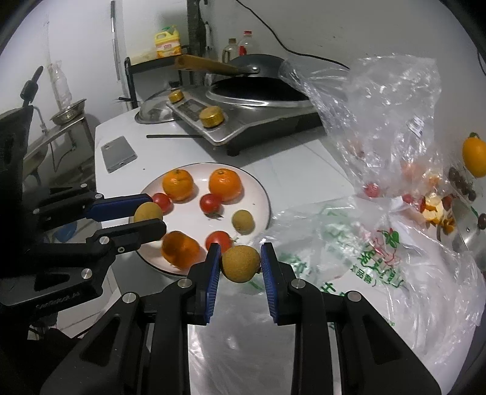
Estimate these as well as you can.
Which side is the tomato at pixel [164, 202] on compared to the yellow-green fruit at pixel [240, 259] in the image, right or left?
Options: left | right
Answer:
left
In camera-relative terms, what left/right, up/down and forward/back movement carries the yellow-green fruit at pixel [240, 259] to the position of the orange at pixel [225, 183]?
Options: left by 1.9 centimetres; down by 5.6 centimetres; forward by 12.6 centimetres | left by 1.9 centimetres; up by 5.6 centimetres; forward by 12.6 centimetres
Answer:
left by 1.9 centimetres; up by 5.6 centimetres; forward by 12.6 centimetres
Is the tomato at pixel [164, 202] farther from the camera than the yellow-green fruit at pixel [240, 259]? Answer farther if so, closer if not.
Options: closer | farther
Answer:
farther
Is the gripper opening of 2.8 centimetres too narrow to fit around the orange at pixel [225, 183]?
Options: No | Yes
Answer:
Yes
